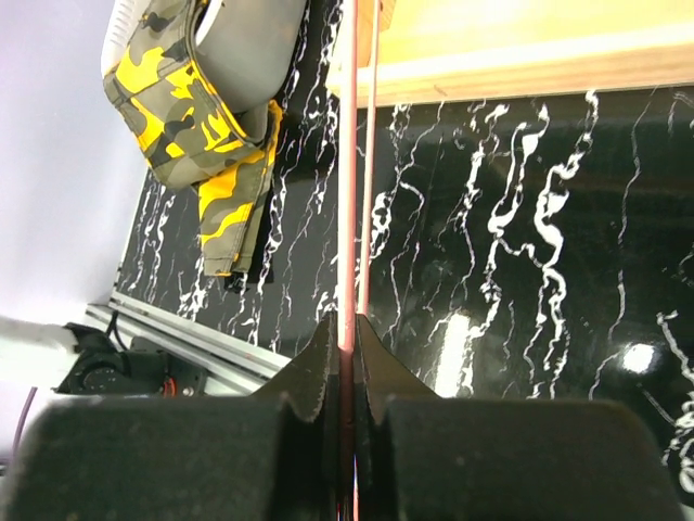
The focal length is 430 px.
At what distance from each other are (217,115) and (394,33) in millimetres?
229

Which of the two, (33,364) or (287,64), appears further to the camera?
(287,64)

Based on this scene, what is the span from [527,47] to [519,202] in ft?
0.414

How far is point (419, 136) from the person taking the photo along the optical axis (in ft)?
1.479

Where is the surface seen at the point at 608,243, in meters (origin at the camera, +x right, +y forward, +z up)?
(0.201, 0.329, 0.017)

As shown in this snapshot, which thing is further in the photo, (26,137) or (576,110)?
(26,137)

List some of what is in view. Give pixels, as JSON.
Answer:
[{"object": "bare pink hanger", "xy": [349, 163]}]

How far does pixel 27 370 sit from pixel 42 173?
16.49 inches

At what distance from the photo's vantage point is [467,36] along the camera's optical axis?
43.3 cm

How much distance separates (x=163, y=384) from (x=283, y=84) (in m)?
0.462

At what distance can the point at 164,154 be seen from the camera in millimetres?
600

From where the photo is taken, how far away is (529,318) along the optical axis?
352 millimetres

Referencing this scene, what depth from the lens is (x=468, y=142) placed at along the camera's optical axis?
41.5cm

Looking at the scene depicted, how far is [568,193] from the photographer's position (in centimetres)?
35.3

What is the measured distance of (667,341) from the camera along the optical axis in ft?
0.970

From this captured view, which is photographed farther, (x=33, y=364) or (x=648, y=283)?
(x=33, y=364)

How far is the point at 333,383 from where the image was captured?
85 millimetres

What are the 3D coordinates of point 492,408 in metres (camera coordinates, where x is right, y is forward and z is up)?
(0.011, 0.033, -0.011)
